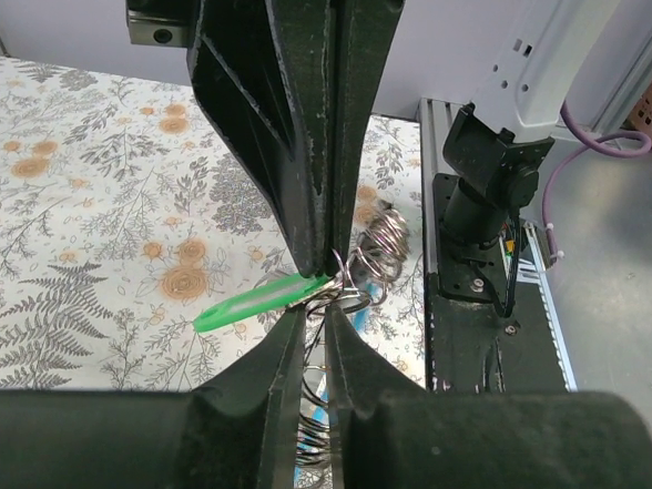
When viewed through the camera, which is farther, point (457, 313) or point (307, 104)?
point (457, 313)

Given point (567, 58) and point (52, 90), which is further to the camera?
point (52, 90)

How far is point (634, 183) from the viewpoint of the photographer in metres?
0.610

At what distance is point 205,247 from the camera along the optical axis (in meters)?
0.449

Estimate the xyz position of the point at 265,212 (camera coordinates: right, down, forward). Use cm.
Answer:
(-6.9, -3.7, 49.6)

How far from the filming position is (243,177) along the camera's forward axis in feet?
1.754

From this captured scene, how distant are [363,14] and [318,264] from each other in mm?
67

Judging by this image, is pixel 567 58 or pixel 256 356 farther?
pixel 567 58

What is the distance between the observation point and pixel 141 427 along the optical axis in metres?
0.032

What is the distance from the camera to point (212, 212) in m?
0.487

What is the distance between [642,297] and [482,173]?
9.56 inches

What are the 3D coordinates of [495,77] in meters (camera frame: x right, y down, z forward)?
(0.141, -0.140, 0.363)

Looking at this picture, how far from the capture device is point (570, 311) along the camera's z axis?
1.440 feet

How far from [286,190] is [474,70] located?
0.660 meters

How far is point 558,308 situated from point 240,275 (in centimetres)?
32.6

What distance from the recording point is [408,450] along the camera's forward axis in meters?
0.031

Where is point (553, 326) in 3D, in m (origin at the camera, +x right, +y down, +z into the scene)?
(0.224, 0.081, 0.421)

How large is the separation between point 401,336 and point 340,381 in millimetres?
330

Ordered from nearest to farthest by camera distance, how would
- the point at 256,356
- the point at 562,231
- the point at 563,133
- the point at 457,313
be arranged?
1. the point at 256,356
2. the point at 457,313
3. the point at 562,231
4. the point at 563,133

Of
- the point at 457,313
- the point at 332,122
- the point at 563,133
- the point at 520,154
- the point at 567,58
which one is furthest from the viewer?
the point at 563,133

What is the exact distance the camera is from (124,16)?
0.679 metres

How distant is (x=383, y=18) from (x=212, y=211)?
40.4 centimetres

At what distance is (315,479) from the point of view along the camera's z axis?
307 millimetres
